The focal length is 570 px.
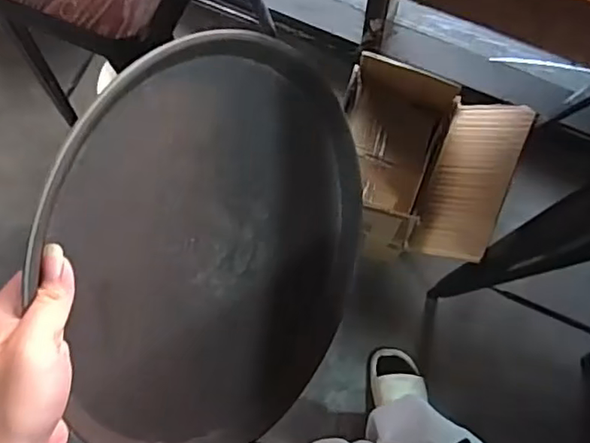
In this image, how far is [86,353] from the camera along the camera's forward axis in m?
0.390

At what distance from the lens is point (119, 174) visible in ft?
1.260

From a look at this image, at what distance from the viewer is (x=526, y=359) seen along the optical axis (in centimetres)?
136.0

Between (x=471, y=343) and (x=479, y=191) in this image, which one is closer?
(x=479, y=191)

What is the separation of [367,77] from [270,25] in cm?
23.6

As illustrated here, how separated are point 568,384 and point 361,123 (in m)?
0.780

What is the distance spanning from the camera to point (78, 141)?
342 millimetres

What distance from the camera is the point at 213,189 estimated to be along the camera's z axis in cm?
45.0

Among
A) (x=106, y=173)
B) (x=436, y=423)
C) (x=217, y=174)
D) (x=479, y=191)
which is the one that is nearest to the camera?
(x=106, y=173)

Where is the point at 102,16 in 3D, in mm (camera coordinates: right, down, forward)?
(-262, -279, 786)

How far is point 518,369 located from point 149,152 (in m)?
1.225

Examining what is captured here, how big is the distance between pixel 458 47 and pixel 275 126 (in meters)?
1.142

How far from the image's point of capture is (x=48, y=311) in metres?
0.329

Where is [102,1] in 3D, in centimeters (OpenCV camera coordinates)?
(-26.4, -30.1, 79.2)

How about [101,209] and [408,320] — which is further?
[408,320]

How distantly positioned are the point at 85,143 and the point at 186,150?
82mm

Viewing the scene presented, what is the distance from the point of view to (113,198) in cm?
38.6

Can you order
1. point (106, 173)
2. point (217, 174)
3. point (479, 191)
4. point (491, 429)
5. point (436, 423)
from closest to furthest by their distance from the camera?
point (106, 173), point (217, 174), point (436, 423), point (479, 191), point (491, 429)

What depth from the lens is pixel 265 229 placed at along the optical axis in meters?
0.505

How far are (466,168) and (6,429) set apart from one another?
1.052m

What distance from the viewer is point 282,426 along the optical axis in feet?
4.573

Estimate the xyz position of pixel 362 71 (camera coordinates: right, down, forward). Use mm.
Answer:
(146, -324, 1225)

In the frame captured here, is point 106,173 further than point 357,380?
No
